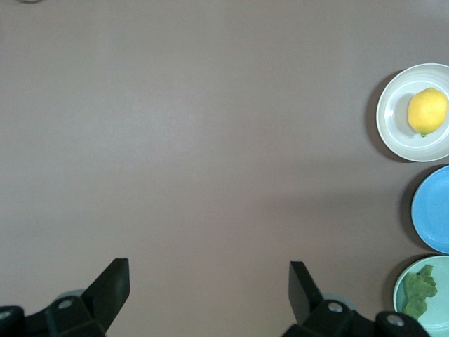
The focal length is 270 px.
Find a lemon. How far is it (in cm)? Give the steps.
Position in the image: (428, 107)
Edges: (418, 92), (437, 128)
Size in the image = √((437 - 418)² + (128 - 92)²) = 41 px
True size ≈ 7.9 cm
Depth = focal length × true size / size in the image = 270 × 7.9 / 41 = 52.0 cm
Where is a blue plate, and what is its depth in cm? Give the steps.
Position in the image: (431, 199)
Edges: (430, 175), (430, 246)
Size in the image = 246 - 175 = 71 px
True size ≈ 15.3 cm
Depth = focal length × true size / size in the image = 270 × 15.3 / 71 = 58.2 cm
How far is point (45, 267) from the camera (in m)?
0.644
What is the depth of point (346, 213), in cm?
60.1
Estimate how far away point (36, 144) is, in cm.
61.4
